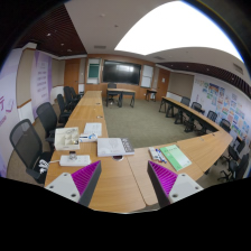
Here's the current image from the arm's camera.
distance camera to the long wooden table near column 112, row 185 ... 48.7cm
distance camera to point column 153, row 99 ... 646.3cm
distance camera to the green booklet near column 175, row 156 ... 74.8cm
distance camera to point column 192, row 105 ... 338.1cm
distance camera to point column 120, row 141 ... 83.7cm
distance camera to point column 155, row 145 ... 212.8cm
